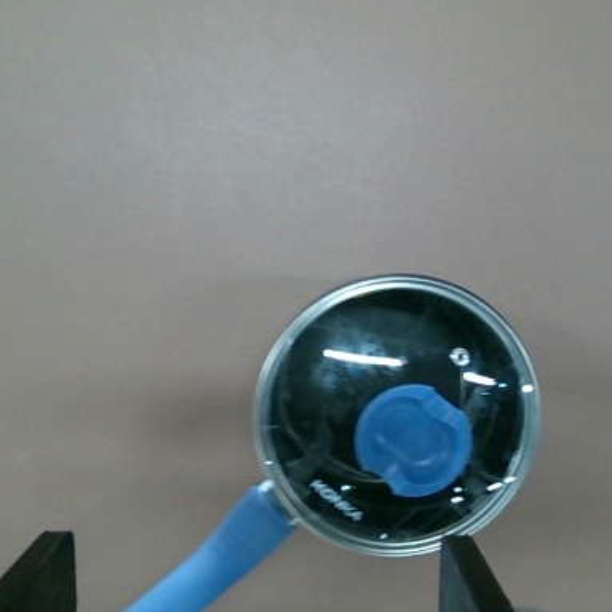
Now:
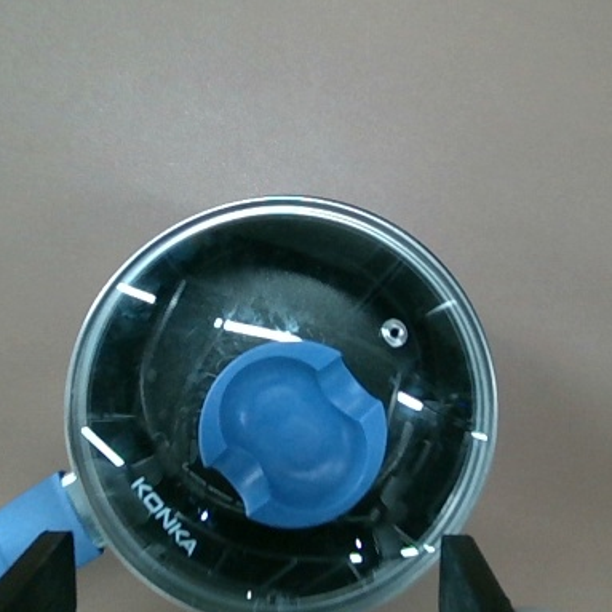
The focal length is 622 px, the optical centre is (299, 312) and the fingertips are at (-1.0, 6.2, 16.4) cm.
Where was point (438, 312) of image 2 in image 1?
[490, 336]
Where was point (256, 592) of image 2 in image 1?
[389, 533]
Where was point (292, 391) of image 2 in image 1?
[407, 415]
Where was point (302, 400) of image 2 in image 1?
[414, 419]
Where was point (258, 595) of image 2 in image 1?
[390, 535]
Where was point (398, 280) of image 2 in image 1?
[456, 318]
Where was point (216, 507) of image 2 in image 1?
[369, 488]
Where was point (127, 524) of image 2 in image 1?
[313, 509]
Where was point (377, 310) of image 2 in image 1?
[448, 342]
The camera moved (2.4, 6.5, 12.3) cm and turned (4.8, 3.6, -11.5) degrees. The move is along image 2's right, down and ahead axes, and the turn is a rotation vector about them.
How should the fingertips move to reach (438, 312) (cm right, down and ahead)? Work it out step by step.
In image 1: (490, 336)
Lens distortion: small
Without the rotation = (490, 336) rotated by (-4.8, -3.6, 11.5) degrees = (436, 421)
Disparity in y = 421 - 312 = 109 px
Pixels from centre = 421 - 312 = 109 px
Depth = (focal length * move down - pixels from centre * move ahead) / disparity = (622 * 6.5 - 109 * 12.3) / 109 = (4043 - 1340.7) / 109 = 2702.3 / 109 = 24.8 cm
Right of the camera = (x - centre x) * depth / focal length = (438 - 299) * 24.8 / 622 = 5.5 cm
Down from the camera = (y - centre y) * depth / focal length = (312 - 312) * 24.8 / 622 = 0.0 cm
Offset = (right, down, depth) - fingertips = (5.5, 0.0, 24.8) - (-1.0, 6.2, 16.4) = (6.5, -6.2, 8.4) cm
If I closed now, would that point be between the fingertips? no
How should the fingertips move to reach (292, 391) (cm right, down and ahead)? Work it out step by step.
In image 1: (407, 415)
Lens distortion: small
Without the rotation = (407, 415) rotated by (-4.8, -3.6, 11.5) degrees = (341, 484)
Disparity in y = 484 - 391 = 93 px
Pixels from centre = 484 - 312 = 172 px
Depth = (focal length * move down - pixels from centre * move ahead) / disparity = (622 * 6.5 - 172 * 12.3) / 93 = (4043 - 2115.6) / 93 = 1927.4 / 93 = 20.7 cm
Right of the camera = (x - centre x) * depth / focal length = (292 - 299) * 20.7 / 622 = -0.2 cm
Down from the camera = (y - centre y) * depth / focal length = (391 - 312) * 20.7 / 622 = 2.6 cm
Offset = (right, down, depth) - fingertips = (-0.2, 2.6, 20.7) - (-1.0, 6.2, 16.4) = (0.8, -3.6, 4.3) cm
If I closed now, would that point be between the fingertips? no
